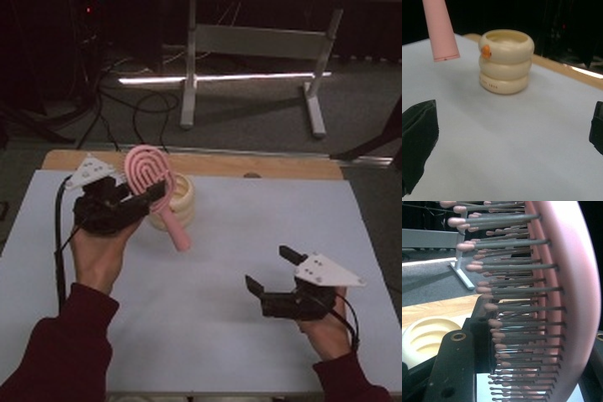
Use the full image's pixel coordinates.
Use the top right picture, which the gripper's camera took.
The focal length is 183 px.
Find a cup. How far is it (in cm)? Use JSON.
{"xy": [506, 63], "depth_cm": 30.9}
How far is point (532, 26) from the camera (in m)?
1.521
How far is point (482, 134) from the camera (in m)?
0.271
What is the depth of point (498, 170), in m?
0.225
